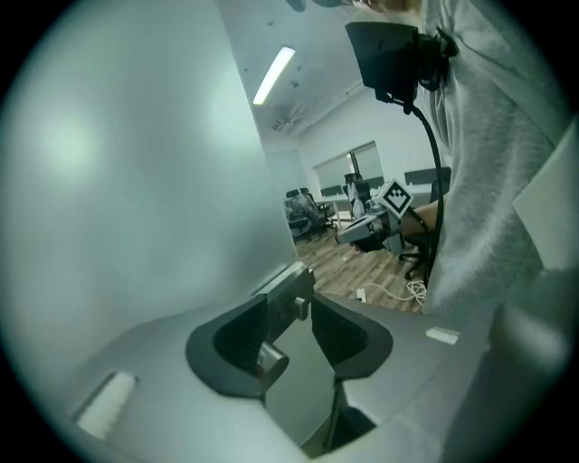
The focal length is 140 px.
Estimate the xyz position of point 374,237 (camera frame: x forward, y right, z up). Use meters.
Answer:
(0.296, 0.207, -0.025)

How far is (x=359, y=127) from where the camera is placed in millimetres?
2256

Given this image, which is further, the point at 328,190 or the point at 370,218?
the point at 328,190

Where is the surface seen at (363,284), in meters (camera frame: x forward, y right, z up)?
(1.295, 0.795, -0.619)

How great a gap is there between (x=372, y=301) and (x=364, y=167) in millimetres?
2668

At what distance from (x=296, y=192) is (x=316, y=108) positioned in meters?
2.135

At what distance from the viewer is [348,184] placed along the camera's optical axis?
2070 mm

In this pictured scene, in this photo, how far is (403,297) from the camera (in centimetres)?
93.9

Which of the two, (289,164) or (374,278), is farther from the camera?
(289,164)

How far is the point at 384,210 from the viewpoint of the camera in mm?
266

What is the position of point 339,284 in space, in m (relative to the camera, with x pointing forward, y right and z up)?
(1.434, 0.576, -0.658)

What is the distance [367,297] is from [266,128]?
13.155 ft

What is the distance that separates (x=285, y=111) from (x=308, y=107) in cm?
57.8

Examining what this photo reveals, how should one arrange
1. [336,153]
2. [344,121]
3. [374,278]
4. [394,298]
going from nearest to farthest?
[394,298]
[374,278]
[344,121]
[336,153]

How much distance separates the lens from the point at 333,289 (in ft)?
4.544

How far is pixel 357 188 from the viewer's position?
200.4 centimetres

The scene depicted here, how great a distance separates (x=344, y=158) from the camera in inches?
113.80

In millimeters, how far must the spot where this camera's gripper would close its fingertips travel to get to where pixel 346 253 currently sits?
2112

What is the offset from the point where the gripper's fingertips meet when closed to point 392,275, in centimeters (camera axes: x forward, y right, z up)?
(112.8, 111.9, -47.8)

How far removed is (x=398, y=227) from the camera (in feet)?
0.819

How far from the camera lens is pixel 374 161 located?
2367mm

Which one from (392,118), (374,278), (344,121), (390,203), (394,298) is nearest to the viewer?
(390,203)

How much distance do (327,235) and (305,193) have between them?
1.050m

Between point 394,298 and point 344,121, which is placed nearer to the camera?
point 394,298

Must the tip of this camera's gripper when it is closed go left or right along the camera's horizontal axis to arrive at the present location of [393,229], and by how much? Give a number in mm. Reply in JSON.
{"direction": "right", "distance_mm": 220}

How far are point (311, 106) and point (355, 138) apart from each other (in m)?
1.349

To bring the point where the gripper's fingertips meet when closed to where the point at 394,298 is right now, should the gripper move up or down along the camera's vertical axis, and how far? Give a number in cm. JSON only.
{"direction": "down", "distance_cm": 60.1}
